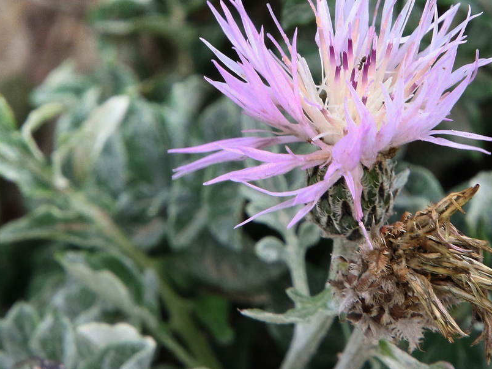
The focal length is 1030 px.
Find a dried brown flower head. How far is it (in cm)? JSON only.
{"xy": [423, 279], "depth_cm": 13.2}
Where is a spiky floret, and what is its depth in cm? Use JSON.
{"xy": [347, 92], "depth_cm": 13.9}
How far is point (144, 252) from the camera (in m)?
0.212
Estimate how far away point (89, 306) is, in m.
0.202
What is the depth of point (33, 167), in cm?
19.3
